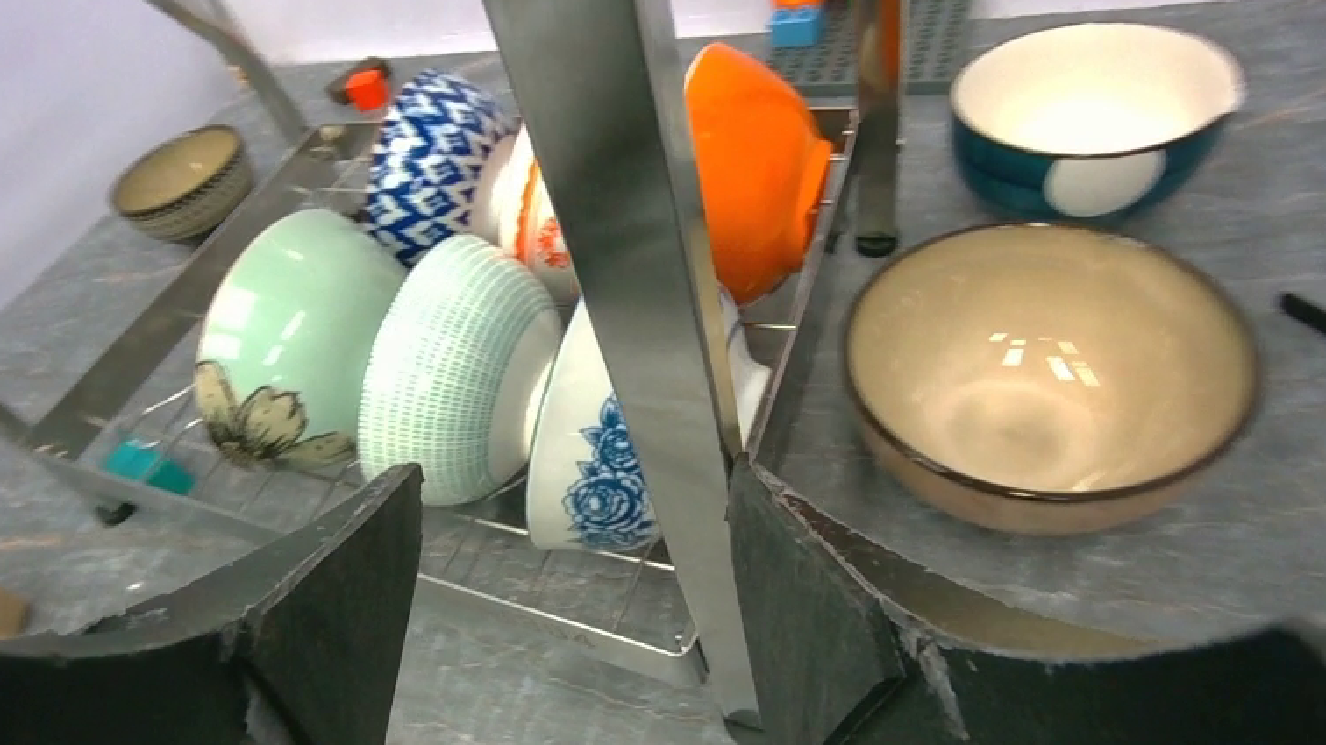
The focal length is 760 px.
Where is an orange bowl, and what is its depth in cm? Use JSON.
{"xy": [762, 149], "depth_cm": 27.3}
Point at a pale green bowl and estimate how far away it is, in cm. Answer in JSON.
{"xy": [307, 290], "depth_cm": 28.2}
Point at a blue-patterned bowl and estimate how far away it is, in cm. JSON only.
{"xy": [446, 123], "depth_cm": 32.9}
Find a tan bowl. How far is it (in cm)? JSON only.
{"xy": [1051, 363], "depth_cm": 30.3}
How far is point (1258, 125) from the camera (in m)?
0.39
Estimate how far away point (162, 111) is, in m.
0.82
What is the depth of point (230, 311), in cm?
27.5
